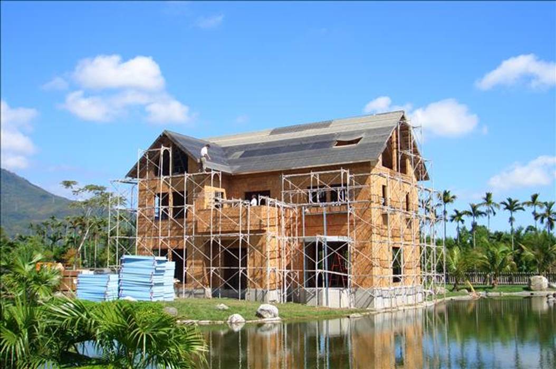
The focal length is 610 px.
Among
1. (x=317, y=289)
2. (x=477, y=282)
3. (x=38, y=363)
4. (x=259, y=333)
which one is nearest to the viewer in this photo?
(x=38, y=363)

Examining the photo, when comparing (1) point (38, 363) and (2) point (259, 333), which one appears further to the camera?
(2) point (259, 333)

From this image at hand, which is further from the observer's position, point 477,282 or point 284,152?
point 477,282

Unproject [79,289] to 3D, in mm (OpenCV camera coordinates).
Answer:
(-8466, 4486, 26031)

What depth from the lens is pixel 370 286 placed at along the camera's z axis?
2897 centimetres

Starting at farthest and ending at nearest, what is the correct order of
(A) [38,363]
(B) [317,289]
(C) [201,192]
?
(C) [201,192]
(B) [317,289]
(A) [38,363]

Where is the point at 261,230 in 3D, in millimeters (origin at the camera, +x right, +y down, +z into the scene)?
(-809, 2221, 29719)

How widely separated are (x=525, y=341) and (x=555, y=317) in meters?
8.13

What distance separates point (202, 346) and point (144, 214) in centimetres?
2669

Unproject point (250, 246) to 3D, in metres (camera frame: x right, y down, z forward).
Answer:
(-1.36, 3.08, 30.09)

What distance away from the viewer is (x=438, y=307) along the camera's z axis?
31.0 metres

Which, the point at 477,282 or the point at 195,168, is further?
the point at 477,282

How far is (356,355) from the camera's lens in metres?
14.8

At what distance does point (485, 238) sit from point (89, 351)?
52.4 m

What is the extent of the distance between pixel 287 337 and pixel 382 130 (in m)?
16.3

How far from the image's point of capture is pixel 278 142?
35.6 metres

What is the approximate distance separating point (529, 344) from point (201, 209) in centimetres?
1942

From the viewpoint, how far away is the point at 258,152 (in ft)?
115

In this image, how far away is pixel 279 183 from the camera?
3234 centimetres

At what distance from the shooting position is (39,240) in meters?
63.0

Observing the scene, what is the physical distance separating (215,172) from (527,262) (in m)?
31.4

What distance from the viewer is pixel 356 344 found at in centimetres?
1669

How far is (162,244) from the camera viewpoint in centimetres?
3406
